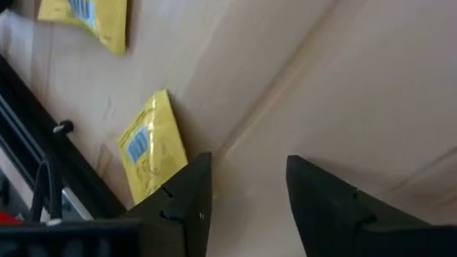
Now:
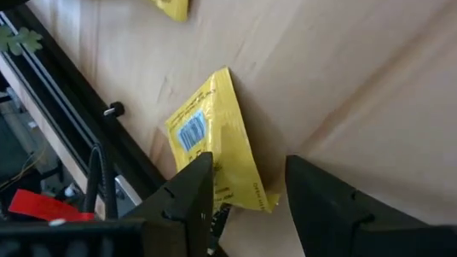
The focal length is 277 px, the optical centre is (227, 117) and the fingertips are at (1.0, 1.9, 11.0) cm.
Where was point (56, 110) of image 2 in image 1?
[4, 127]
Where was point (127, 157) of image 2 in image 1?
[74, 171]
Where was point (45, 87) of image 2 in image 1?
out of view
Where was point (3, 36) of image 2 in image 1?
out of view
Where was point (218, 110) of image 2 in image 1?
[157, 124]
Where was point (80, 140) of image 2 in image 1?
[28, 155]
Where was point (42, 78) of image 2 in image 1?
out of view
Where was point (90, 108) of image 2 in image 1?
[40, 125]
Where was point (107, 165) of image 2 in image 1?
[54, 178]
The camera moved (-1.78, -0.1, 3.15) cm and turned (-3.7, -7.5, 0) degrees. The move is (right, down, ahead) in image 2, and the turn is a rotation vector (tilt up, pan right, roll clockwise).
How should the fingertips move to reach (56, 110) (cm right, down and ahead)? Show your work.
Match in image 1: (4, 127)
Lens distortion: small
Without the rotation = (4, 127) rotated by (3.7, 7.5, 0) degrees = (58, 109)
Disparity in x = 58 - 56 = 2 px, too small to triangulate
Depth: about 22.5 cm
Right of the camera = (x - centre x) * depth / focal length = (56 - 227) * 22.5 / 277 = -13.9 cm
Down from the camera = (y - centre y) * depth / focal length = (110 - 117) * 22.5 / 277 = -0.6 cm
Offset = (right, down, depth) - fingertips = (-13.9, -0.6, 22.5) - (1.0, 1.9, 11.0) = (-14.9, -2.5, 11.5) cm
Between the fingers? no
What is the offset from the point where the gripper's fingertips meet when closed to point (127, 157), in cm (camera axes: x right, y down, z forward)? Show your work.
Match in image 1: (74, 171)
Lens distortion: small
Without the rotation = (74, 171) rotated by (3.7, 7.5, 0) degrees = (120, 150)
Disparity in x = 120 - 127 = -7 px, too small to triangulate
Depth: about 19.1 cm
Right of the camera = (x - centre x) * depth / focal length = (127 - 227) * 19.1 / 277 = -6.9 cm
Down from the camera = (y - centre y) * depth / focal length = (157 - 117) * 19.1 / 277 = 2.8 cm
Offset = (right, down, depth) - fingertips = (-6.9, 2.8, 19.1) - (1.0, 1.9, 11.0) = (-7.9, 0.9, 8.1) cm
Between the fingers? no
